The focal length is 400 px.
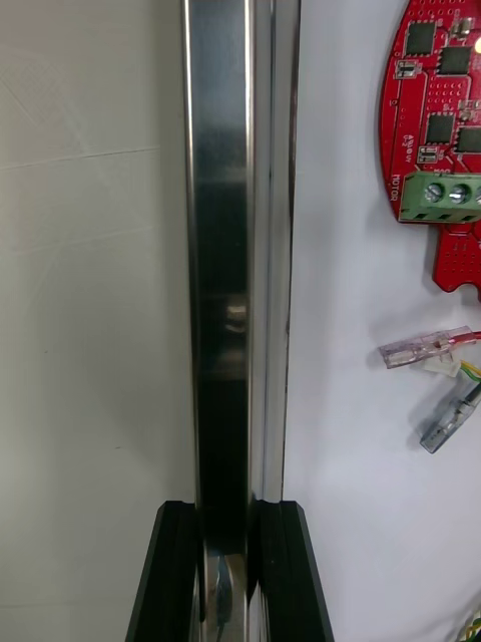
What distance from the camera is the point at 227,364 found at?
0.249 ft

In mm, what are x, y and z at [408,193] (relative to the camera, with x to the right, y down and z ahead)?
(39, -28, 87)

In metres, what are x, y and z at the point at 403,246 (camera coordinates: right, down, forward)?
(0.043, -0.019, 0.098)

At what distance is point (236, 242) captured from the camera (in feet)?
0.23

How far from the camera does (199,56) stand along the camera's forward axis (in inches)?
2.45

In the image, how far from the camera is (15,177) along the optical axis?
9.2 centimetres

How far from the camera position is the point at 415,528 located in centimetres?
12.1

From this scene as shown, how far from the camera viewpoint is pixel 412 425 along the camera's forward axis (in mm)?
112

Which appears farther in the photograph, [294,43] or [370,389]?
[370,389]

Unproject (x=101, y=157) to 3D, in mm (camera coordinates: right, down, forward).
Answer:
(-30, -38, 92)

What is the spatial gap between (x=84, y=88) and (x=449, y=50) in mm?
80

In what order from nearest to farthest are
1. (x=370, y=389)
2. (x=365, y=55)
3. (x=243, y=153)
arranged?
(x=243, y=153)
(x=365, y=55)
(x=370, y=389)

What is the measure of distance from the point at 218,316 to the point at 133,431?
0.06 metres

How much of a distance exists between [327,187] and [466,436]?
3.21 inches

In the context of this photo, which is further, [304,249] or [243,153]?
[304,249]

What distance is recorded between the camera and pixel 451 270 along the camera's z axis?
97 millimetres

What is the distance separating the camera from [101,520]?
118 mm

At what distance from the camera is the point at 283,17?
0.275 ft

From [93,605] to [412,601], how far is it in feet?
0.34

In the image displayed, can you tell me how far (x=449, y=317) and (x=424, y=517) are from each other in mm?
63

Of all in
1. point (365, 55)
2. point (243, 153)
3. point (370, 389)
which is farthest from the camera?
point (370, 389)

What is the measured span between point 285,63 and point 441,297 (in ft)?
0.22

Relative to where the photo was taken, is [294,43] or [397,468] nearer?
[294,43]
